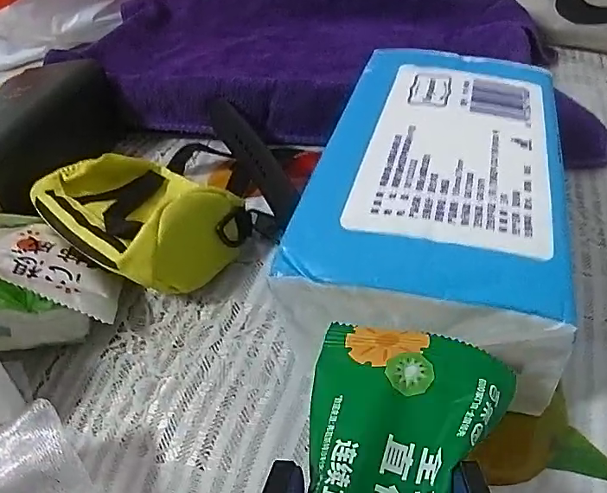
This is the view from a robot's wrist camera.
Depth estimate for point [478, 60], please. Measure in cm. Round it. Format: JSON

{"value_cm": 23}

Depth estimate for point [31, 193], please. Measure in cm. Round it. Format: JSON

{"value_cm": 24}

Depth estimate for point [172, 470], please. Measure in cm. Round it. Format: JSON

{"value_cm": 17}

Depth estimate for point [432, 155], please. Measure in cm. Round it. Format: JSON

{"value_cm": 18}

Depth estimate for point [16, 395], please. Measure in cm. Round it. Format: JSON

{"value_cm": 17}

